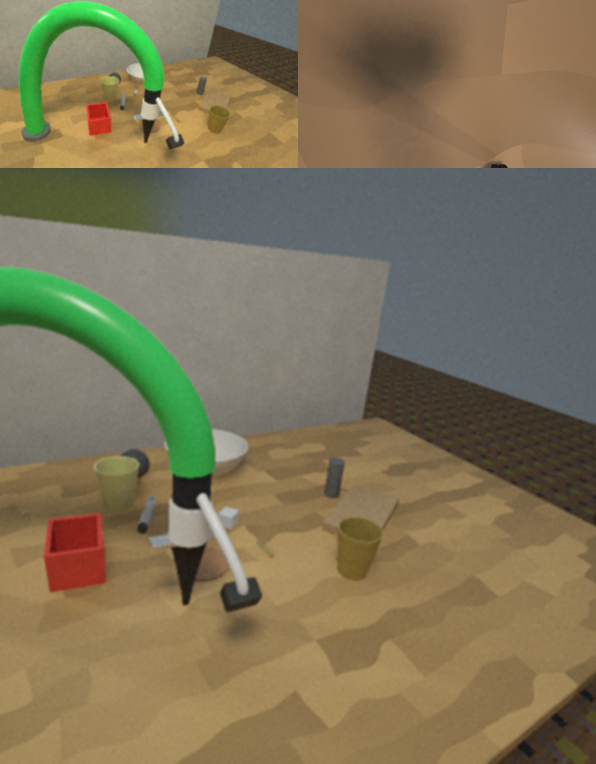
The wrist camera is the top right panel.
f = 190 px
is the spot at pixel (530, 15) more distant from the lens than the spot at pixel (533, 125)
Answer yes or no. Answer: no
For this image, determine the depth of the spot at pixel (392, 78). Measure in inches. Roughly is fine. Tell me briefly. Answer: Estimated at 4 inches.
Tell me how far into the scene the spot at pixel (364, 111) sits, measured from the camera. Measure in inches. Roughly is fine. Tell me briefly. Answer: It's roughly 4 inches from the lens.
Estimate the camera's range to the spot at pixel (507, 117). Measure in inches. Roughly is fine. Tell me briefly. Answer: 4 inches from the camera.
